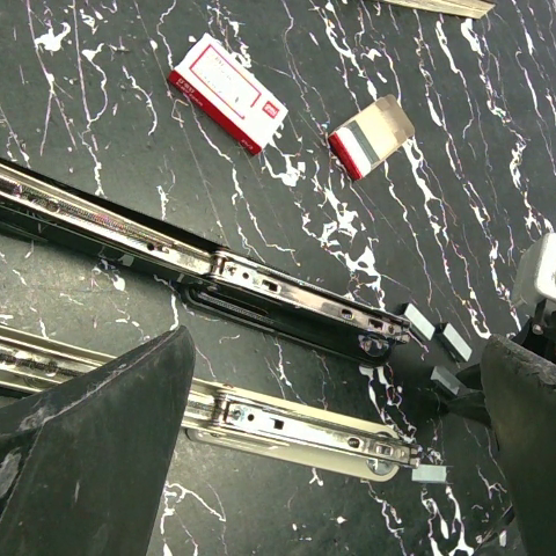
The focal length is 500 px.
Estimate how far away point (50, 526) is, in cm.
7.8
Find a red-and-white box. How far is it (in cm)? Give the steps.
Location: (221, 87)
Opposite edges: (186, 55), (273, 131)
Apparent span = √((273 - 186)² + (131 - 55)²) = 116 px
Physical span ≈ 6.7 cm
Depth = focal length · physical span / apparent span = 500 · 6.7 / 116 = 28.9 cm
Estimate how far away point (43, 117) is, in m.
0.249
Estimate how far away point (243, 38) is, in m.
0.336
